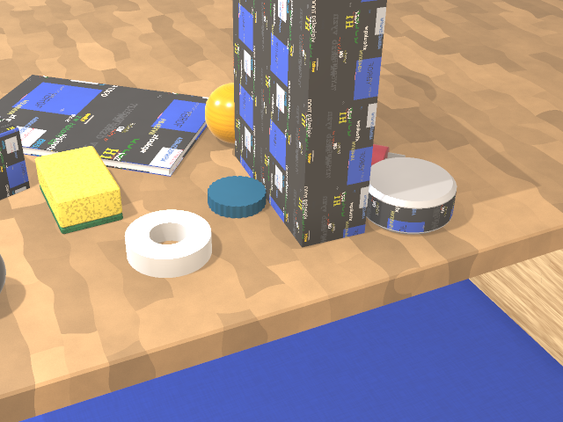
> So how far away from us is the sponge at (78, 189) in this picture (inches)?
26.6 in.
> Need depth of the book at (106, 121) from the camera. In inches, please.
32.9 in.
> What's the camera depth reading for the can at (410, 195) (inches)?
26.6 in.
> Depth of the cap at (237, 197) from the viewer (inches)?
27.9 in.
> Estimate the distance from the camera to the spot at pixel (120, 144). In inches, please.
31.3 in.
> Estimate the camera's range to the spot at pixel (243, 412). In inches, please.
57.2 in.
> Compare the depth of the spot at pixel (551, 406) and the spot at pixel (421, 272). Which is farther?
The spot at pixel (551, 406).
